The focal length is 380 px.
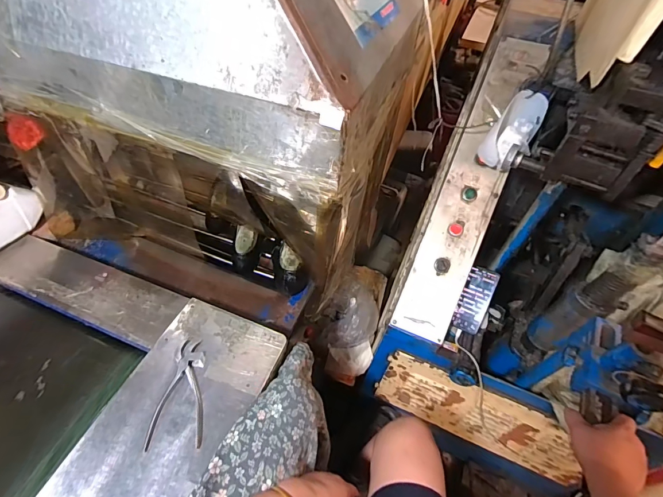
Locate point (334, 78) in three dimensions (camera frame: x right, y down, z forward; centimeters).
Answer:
(0.2, -22.0, 49.3)

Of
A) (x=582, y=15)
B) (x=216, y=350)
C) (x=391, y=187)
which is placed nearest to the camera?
(x=216, y=350)

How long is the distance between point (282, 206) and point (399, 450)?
46.7 centimetres

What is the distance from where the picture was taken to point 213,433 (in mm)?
601

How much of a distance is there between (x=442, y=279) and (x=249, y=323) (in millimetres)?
464

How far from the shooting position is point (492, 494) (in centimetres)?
122.9

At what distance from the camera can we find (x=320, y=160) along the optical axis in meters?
0.564

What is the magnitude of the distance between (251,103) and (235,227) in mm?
506

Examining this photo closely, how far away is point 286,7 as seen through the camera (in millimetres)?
462

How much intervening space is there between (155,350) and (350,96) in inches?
21.49

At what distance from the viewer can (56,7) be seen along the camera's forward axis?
21.18 inches

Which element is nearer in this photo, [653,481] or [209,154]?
[209,154]

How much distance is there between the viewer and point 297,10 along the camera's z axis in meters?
0.468

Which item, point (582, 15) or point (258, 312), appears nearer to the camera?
point (258, 312)

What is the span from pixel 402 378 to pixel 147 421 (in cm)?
66.9

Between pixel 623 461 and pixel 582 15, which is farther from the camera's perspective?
pixel 582 15

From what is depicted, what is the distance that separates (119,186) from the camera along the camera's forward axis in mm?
799

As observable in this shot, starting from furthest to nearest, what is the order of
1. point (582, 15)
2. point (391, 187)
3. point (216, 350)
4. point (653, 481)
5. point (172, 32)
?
point (391, 187) > point (653, 481) > point (582, 15) > point (216, 350) > point (172, 32)

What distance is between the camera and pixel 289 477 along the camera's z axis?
1.844 feet

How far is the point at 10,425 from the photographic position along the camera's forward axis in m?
0.585

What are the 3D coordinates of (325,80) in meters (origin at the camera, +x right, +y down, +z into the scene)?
(-0.009, -0.215, 0.487)

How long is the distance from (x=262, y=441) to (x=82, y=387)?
1.143 ft

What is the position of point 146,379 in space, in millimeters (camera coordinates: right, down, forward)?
(-324, 227, 632)
